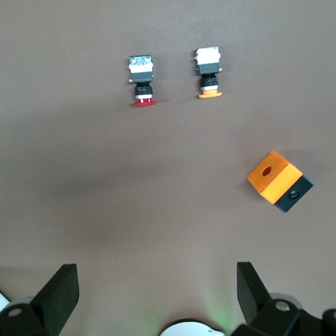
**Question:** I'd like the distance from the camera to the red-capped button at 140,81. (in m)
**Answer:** I'd say 0.427 m.

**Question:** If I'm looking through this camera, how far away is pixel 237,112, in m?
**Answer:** 0.477 m.

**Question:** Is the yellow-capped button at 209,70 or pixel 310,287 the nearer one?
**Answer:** The yellow-capped button at 209,70 sits closer.

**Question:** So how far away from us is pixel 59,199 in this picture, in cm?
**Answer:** The depth is 52.2 cm.

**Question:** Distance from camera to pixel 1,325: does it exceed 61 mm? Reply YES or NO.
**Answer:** YES

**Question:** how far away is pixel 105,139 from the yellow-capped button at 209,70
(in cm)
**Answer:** Around 21.1 cm, point to point.

